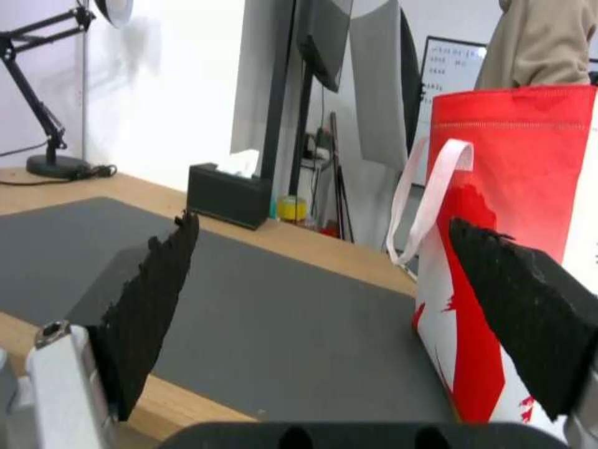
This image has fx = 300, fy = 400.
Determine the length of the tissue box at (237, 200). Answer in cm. 21.8 cm
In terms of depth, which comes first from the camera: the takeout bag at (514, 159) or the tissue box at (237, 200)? The takeout bag
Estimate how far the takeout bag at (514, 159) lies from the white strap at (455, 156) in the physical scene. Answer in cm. 4.9 cm
